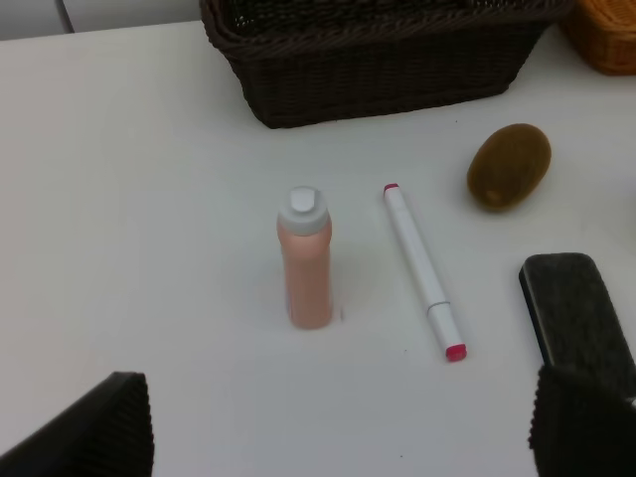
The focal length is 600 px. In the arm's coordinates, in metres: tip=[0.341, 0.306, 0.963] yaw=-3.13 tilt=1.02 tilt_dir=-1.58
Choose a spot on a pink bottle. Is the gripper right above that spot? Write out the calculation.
Pink bottle: at (303, 228)
Spot straight below the gripper: below the picture
Error right in the picture ~ -0.009 m
Error up in the picture ~ 0.161 m
Picture right, in the arm's axes = (cos(yaw), sin(yaw)) = (cos(-3.13), sin(-3.13)) = (-1.000, -0.012)
Picture up, in the arm's axes = (-sin(yaw), cos(yaw)) = (0.012, -1.000)
Move = error right * picture right + error up * picture up = -0.009 * (-1.000, -0.012) + 0.161 * (0.012, -1.000) = (0.011, -0.161) m
New position = tip + move = (0.341, 0.306) + (0.011, -0.161) = (0.352, 0.145) m
Distance to move = sqrt(0.011**2 + (-0.161)**2) = 0.161 m
Lined up (within 0.02 m)? 0.161 >= 0.02, so no
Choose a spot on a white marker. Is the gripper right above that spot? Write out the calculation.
White marker: at (435, 303)
Spot straight below the gripper: below the picture
Error right in the picture ~ 0.084 m
Error up in the picture ~ 0.163 m
Picture right, in the arm's axes = (cos(yaw), sin(yaw)) = (cos(-3.13), sin(-3.13)) = (-1.000, -0.012)
Picture up, in the arm's axes = (-sin(yaw), cos(yaw)) = (0.012, -1.000)
Move = error right * picture right + error up * picture up = 0.084 * (-1.000, -0.012) + 0.163 * (0.012, -1.000) = (-0.082, -0.164) m
New position = tip + move = (0.341, 0.306) + (-0.082, -0.164) = (0.259, 0.142) m
Distance to move = sqrt((-0.082)**2 + (-0.164)**2) = 0.183 m
Lined up (within 0.02 m)? 0.183 >= 0.02, so no
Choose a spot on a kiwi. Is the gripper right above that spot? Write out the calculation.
Kiwi: at (509, 166)
Spot straight below the gripper: below the picture
Error right in the picture ~ 0.146 m
Error up in the picture ~ 0.266 m
Picture right, in the arm's axes = (cos(yaw), sin(yaw)) = (cos(-3.13), sin(-3.13)) = (-1.000, -0.012)
Picture up, in the arm's axes = (-sin(yaw), cos(yaw)) = (0.012, -1.000)
Move = error right * picture right + error up * picture up = 0.146 * (-1.000, -0.012) + 0.266 * (0.012, -1.000) = (-0.143, -0.268) m
New position = tip + move = (0.341, 0.306) + (-0.143, -0.268) = (0.198, 0.038) m
Distance to move = sqrt((-0.143)**2 + (-0.268)**2) = 0.304 m
Lined up (within 0.02 m)? 0.304 >= 0.02, so no
